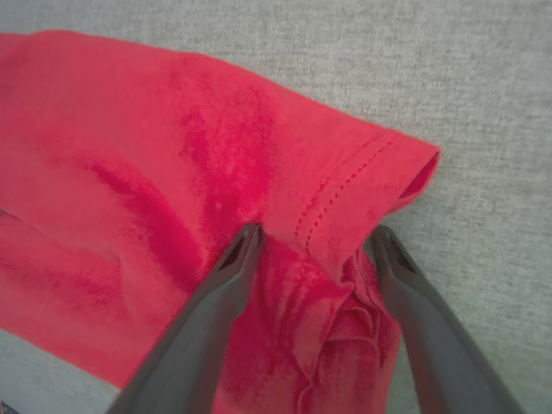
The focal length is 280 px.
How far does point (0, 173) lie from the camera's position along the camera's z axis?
6.33 inches

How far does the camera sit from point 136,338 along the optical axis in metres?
0.135

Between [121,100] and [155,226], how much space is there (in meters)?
0.055

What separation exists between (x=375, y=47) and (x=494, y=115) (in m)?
0.042

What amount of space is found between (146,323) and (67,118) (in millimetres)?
103

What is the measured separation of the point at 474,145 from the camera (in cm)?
7.9

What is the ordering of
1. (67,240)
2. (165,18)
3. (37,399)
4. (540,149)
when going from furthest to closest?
(37,399) → (67,240) → (165,18) → (540,149)

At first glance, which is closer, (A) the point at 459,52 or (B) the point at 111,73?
(A) the point at 459,52

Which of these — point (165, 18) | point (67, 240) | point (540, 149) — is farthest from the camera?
point (67, 240)

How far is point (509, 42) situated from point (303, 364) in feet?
0.404

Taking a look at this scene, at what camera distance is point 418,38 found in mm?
84

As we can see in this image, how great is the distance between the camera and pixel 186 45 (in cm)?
11.6

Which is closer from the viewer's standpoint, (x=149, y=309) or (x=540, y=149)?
(x=540, y=149)

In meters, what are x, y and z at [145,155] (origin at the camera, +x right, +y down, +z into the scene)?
(-0.054, -0.021, 0.123)

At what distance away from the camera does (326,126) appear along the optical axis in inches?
3.62

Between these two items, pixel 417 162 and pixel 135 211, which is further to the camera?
pixel 135 211

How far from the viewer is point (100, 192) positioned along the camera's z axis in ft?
0.435

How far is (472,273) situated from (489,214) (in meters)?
0.019

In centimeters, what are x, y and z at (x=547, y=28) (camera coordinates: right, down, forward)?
(7.8, -5.2, 7.0)

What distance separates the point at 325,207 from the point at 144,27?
0.112m

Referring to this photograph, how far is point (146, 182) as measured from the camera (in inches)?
4.99

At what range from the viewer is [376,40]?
8.8cm

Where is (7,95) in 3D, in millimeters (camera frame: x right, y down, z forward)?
(-142, -59, 156)
